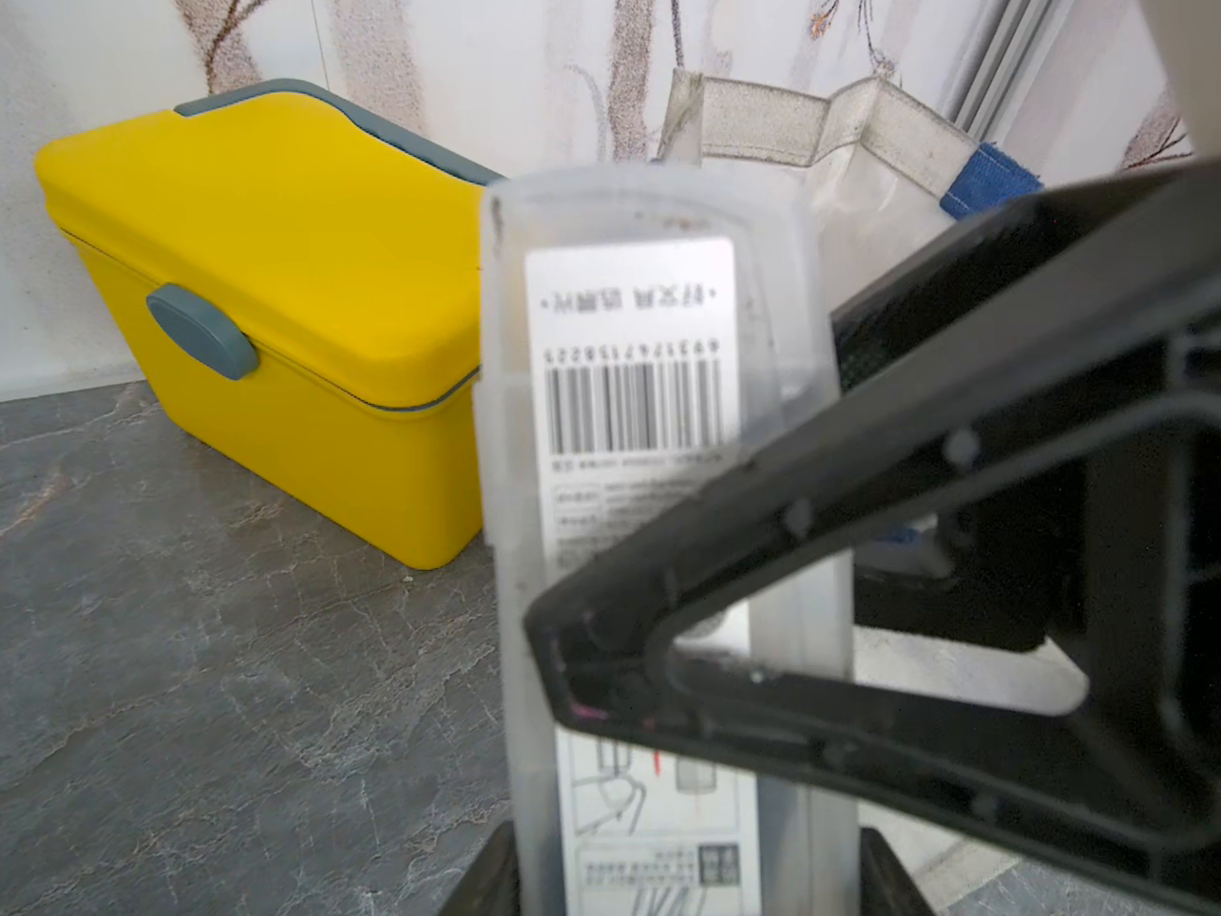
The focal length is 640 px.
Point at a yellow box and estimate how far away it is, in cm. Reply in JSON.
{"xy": [277, 242], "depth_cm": 26.8}
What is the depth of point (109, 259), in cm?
28.6
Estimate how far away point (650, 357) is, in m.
0.073
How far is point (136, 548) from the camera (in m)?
0.333
